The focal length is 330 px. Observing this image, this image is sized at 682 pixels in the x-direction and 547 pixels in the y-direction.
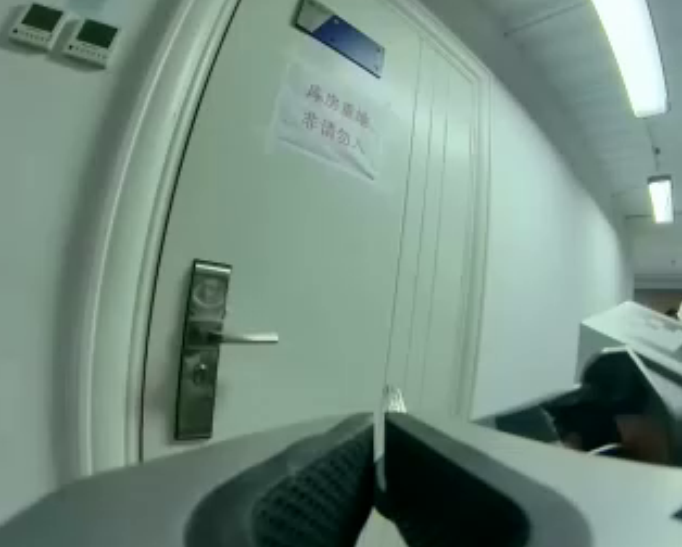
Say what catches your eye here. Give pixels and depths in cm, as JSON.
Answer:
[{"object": "lock plate", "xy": [203, 348], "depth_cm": 55.1}, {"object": "paper notice", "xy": [326, 118], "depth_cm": 68.8}]

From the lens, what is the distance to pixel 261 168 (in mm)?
611

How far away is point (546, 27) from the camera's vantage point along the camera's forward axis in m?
1.175

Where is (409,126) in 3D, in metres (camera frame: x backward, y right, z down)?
(-0.839, 0.184, -0.406)

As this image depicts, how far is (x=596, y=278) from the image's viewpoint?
2.095 m

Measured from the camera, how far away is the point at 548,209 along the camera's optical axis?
145.4 cm

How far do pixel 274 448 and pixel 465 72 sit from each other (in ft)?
4.246

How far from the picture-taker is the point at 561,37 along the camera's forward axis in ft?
3.960

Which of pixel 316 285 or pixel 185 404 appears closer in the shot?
pixel 185 404

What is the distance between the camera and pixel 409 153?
84.1 cm

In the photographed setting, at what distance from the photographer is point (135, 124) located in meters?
0.459

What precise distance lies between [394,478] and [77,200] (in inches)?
22.48

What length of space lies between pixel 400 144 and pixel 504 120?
2.357ft

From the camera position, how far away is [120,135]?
450 mm

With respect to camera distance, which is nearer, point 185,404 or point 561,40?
point 185,404

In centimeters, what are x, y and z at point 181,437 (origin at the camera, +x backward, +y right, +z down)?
(-52.9, -28.6, 29.0)

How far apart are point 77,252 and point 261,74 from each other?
0.471 meters
